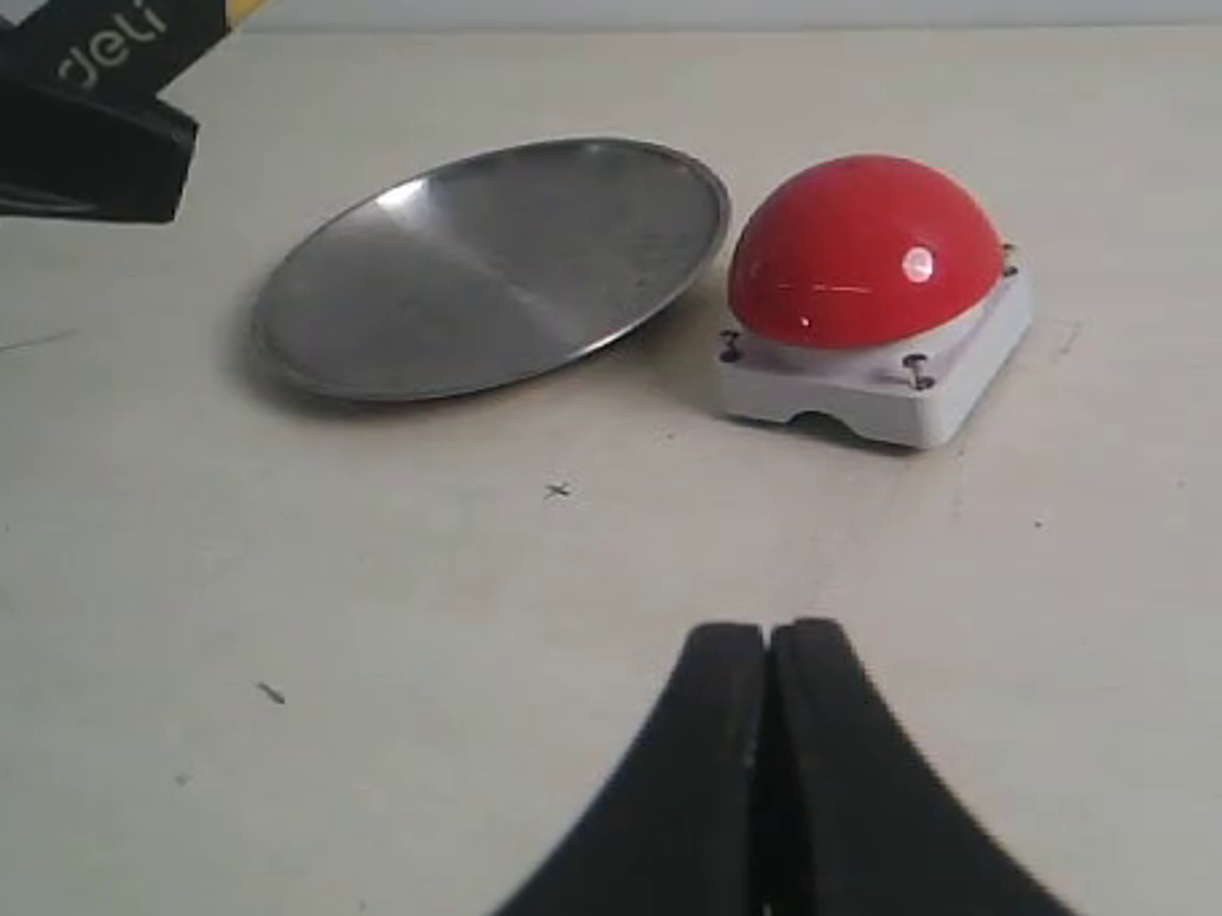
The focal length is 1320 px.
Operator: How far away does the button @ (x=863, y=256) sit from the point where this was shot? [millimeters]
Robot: ~415 mm.
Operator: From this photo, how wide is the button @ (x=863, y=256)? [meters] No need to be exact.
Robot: ~0.10 m.
